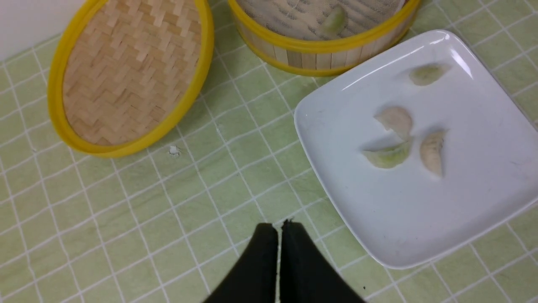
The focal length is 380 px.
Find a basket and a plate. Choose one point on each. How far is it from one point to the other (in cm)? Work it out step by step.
Basket: at (303, 57), depth ~ 45.9 cm
Plate: at (415, 213), depth ~ 43.3 cm
Offset in the image plane ~ 22.3 cm
Depth offset = 45.9 - 43.3 = 2.6 cm
Total distance = sqrt(offset in the image plane**2 + depth offset**2) = sqrt(22.3**2 + 2.6**2) = 22.5 cm
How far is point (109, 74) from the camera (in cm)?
52.6
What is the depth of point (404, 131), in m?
0.458
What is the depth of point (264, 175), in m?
0.470
